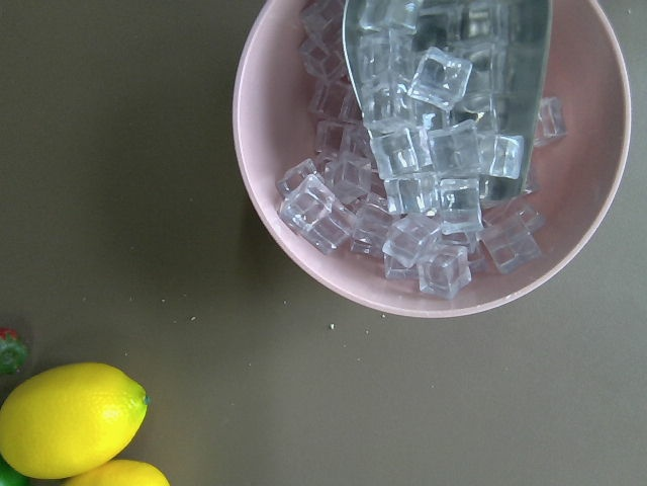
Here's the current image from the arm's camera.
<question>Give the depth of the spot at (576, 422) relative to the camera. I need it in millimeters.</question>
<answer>Around 339 mm</answer>
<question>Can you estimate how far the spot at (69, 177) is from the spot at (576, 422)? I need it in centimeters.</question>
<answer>Around 40.4 cm</answer>
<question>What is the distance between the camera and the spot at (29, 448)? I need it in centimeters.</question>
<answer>Around 27.1 cm</answer>
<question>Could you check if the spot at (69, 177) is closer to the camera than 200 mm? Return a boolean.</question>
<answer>False</answer>
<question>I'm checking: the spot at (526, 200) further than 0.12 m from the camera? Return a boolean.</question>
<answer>True</answer>
